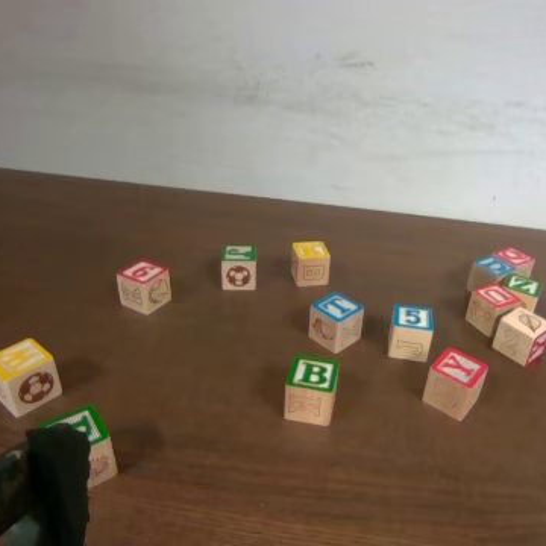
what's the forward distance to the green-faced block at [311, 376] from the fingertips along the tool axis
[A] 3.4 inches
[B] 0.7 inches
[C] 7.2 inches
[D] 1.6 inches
[C]
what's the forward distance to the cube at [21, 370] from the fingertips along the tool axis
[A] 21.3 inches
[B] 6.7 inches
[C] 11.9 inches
[B]
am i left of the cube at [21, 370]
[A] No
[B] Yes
[A]
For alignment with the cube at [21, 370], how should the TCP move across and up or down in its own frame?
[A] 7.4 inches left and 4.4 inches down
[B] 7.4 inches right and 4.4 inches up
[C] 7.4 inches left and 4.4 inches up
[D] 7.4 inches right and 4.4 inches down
[A]
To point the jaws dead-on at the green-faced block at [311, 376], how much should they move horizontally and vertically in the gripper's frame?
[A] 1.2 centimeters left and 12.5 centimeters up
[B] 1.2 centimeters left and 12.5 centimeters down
[B]
